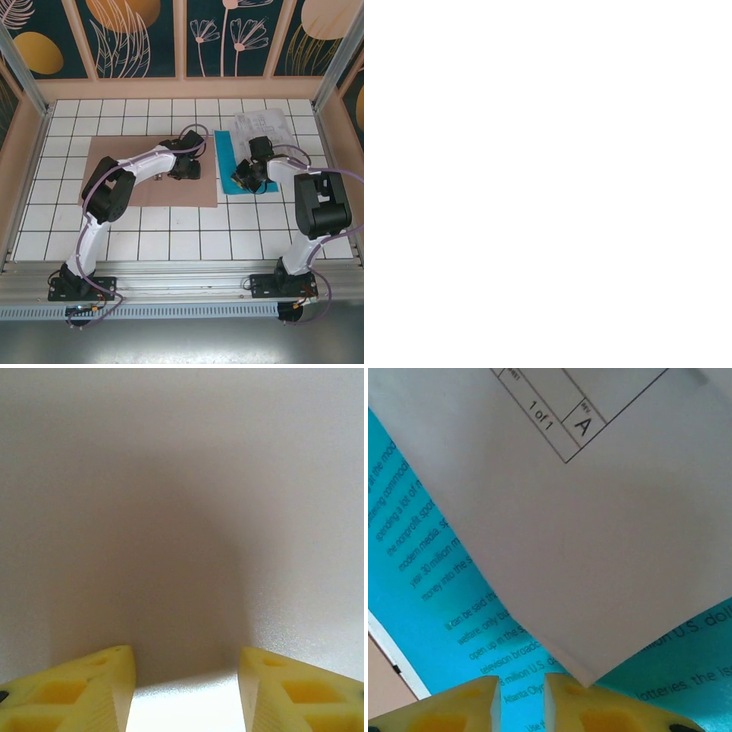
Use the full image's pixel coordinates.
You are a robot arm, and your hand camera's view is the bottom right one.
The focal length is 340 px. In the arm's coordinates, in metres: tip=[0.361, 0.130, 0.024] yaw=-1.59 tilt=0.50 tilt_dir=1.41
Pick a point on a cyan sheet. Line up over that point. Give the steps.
Cyan sheet: at (412, 530)
Going straight down, the gripper lands at: (536, 671)
Offset right in the picture: about -0.041 m
Offset up in the picture: about 0.039 m
Picture right, in the arm's axes = (cos(yaw), sin(yaw)) = (cos(-1.59), sin(-1.59)) = (-0.019, -1.000)
Picture up, in the arm's axes = (-sin(yaw), cos(yaw)) = (1.000, -0.019)
Move = offset right * picture right + offset up * picture up = -0.041 * (-0.019, -1.000) + 0.039 * (1.000, -0.019) = (0.040, 0.040) m
Goal = tip + move = (0.361, 0.130) + (0.040, 0.040) = (0.401, 0.170) m
Distance to move = sqrt(0.040^2 + 0.040^2) = 0.057 m
Lined up before the move (within 0.02 m)? 0.057 >= 0.02, so no
